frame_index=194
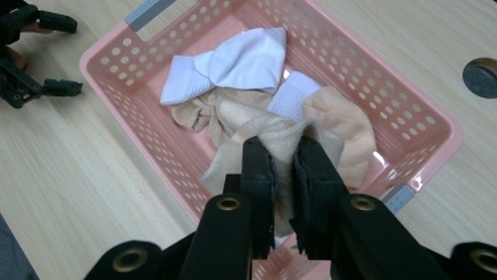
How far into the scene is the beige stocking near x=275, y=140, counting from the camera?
It's roughly 102mm from the lens.
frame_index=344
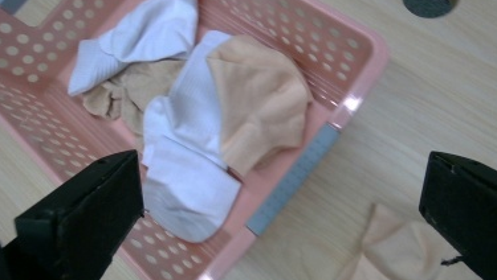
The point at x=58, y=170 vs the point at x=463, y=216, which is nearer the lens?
The point at x=463, y=216.
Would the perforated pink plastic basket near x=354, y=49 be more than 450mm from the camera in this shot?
Nope
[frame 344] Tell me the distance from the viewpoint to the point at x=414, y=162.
236mm or so.
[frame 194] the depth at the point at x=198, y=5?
About 325mm from the camera.
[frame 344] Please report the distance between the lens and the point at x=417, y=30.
About 261mm from the camera.
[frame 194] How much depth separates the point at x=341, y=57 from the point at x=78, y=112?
by 82mm
